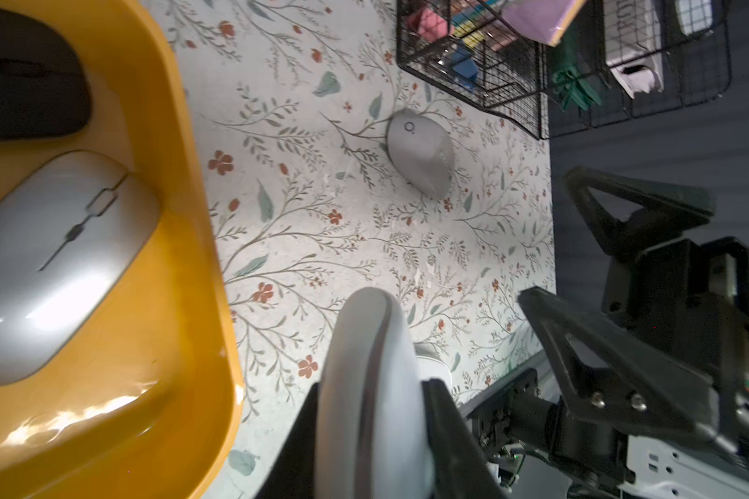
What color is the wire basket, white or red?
Black
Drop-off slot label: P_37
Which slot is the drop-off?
P_37
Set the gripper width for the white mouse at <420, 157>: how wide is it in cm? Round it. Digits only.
9
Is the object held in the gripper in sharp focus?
No, it's blurry
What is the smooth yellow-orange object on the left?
A plastic bin
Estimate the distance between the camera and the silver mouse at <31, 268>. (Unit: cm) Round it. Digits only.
14
